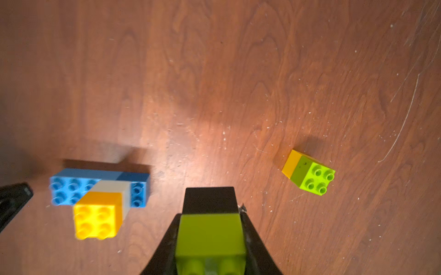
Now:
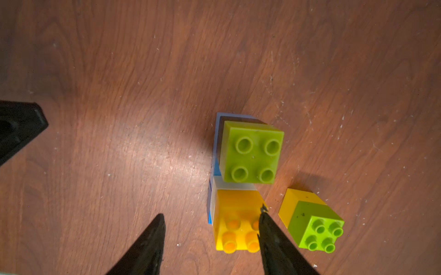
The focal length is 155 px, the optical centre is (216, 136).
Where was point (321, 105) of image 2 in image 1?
[201, 127]
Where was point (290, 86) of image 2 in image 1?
[169, 118]
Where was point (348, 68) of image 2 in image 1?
[214, 95]
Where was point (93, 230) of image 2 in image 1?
[39, 255]
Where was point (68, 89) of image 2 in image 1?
out of view
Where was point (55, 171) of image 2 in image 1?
out of view
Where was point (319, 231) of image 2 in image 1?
moved
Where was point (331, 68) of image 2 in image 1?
[200, 97]
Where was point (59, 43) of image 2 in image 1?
out of view
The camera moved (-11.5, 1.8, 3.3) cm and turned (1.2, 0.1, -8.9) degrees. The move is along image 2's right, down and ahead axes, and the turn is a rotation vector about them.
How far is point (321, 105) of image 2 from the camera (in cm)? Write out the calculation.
Match in image 1: (201, 127)
Lens distortion: small
Corrected for the turn = (201, 127) rotated by (-1.2, -0.1, 8.9) degrees = (202, 128)
Shift in x = 202 - 321 = -119 px
Pixels from centre = 202 - 216 = -14 px
Depth = (focal length * move right - pixels from centre * move ahead) / shift = (155 * (-11.5) - (-14) * 3.3) / (-119) = (-1782.5 - (-46.2)) / (-119) = -1736.3 / (-119) = 14.6 cm
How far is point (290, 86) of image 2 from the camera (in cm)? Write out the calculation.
Match in image 1: (169, 118)
Lens distortion: small
Corrected for the turn = (169, 118) rotated by (-1.2, -0.1, 8.9) degrees = (172, 114)
Shift in x = 172 - 290 = -118 px
Pixels from centre = 172 - 216 = -44 px
Depth = (focal length * move right - pixels from centre * move ahead) / shift = (155 * (-11.5) - (-44) * 3.3) / (-118) = (-1782.5 - (-145.2)) / (-118) = -1637.3 / (-118) = 13.9 cm
